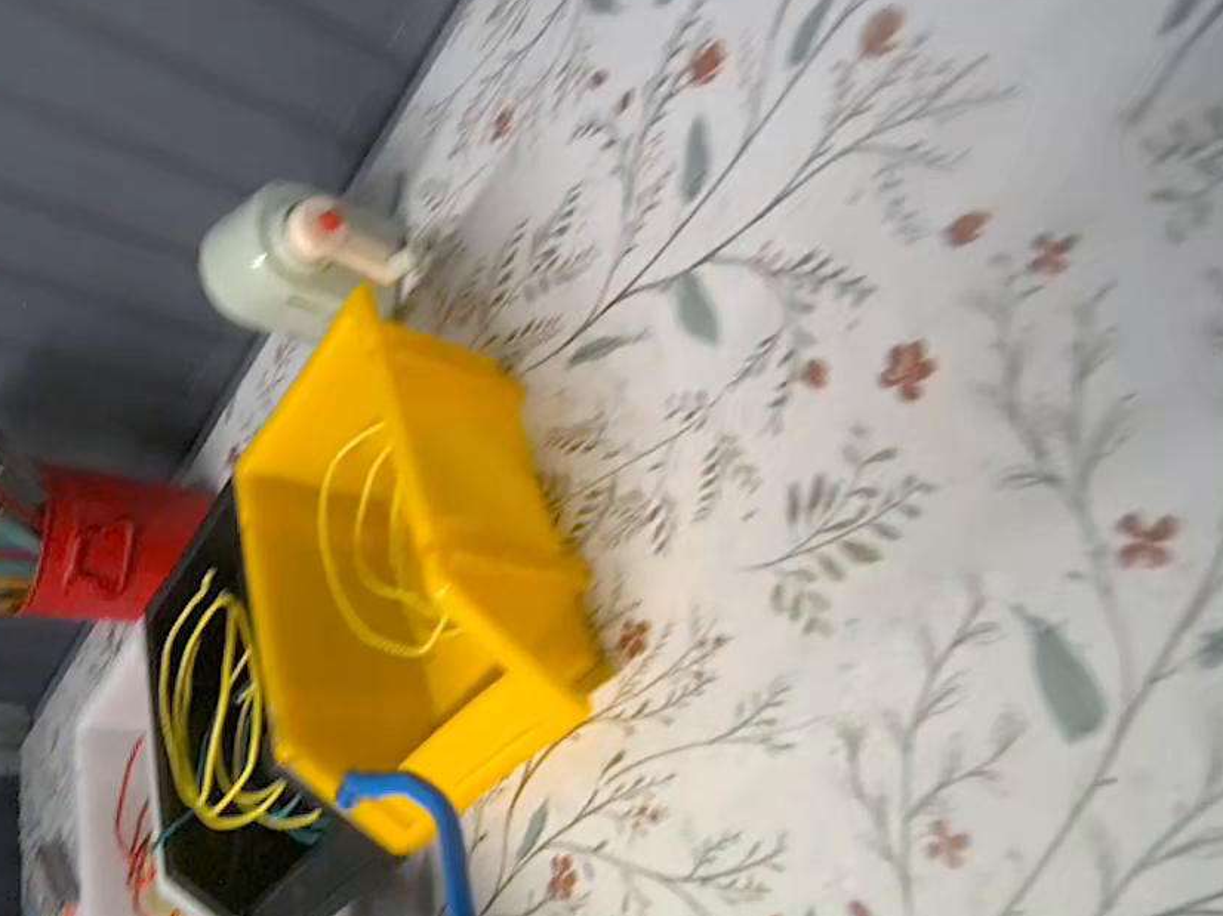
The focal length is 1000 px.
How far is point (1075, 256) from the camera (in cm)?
25.8
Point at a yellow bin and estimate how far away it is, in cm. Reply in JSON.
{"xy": [446, 407], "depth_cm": 38.9}
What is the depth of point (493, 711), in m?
0.356
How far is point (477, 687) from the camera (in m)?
0.423
